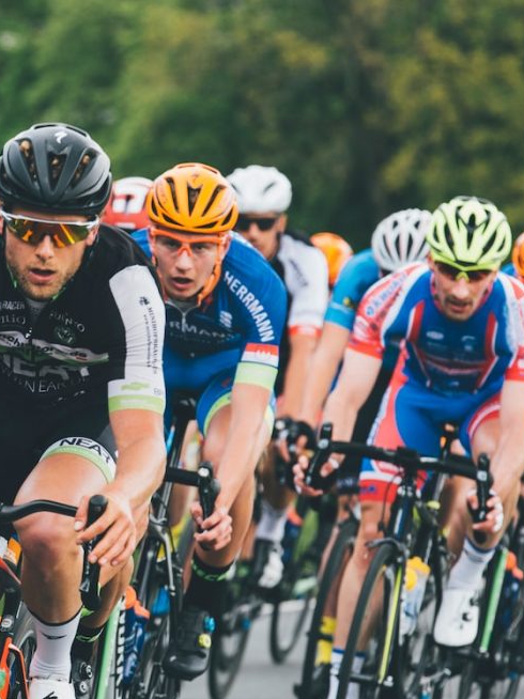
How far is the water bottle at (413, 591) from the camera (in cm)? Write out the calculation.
Edge pixels: (419, 557), (408, 635)
Real size ≈ 32.6 cm
Apparent size = √((419 - 408)² + (635 - 557)²) = 79 px
Focal length ≈ 3990 px
Distance from the camera = focal length · real size / apparent size = 3990 · 32.6 / 79 = 1646.5 cm
